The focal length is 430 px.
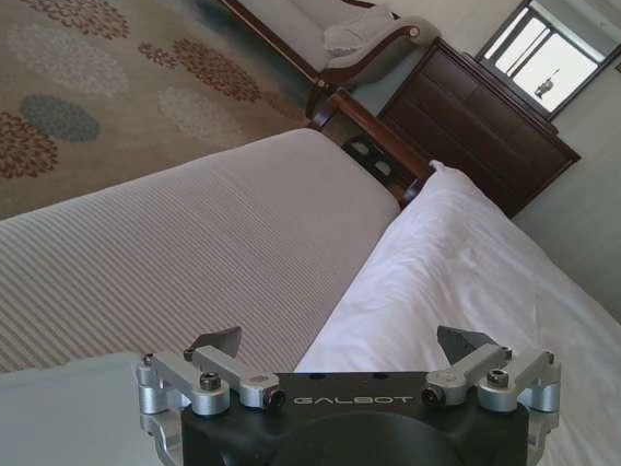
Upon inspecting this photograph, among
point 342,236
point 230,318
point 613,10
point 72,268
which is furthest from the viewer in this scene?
point 613,10

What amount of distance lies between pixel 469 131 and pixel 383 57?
742mm

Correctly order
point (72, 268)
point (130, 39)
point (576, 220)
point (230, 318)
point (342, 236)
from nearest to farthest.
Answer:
point (72, 268) → point (230, 318) → point (342, 236) → point (130, 39) → point (576, 220)

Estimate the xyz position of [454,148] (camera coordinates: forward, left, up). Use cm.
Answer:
(288.6, -97.0, 57.0)

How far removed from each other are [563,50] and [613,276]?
167.7 cm

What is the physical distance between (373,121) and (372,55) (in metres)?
1.328

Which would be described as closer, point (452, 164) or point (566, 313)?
point (566, 313)

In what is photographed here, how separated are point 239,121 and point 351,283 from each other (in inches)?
60.59

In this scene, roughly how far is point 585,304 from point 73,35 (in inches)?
89.55

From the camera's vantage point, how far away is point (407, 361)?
0.596m

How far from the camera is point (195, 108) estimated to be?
6.847ft

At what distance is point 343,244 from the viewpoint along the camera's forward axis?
107.7 cm

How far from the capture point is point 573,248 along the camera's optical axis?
126.53 inches

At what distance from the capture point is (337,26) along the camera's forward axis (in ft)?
9.983

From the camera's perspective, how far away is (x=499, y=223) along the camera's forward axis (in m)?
1.319

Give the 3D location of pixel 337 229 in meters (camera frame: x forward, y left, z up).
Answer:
(1.111, -0.070, 0.009)

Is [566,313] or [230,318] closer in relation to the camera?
[230,318]

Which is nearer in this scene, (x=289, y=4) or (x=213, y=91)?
(x=213, y=91)

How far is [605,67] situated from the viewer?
2778 millimetres

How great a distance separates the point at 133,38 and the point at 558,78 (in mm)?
2684

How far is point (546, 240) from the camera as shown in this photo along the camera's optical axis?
3268mm

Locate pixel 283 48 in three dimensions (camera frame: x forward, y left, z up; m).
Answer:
(2.843, 0.174, 1.213)

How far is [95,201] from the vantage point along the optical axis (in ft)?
2.325
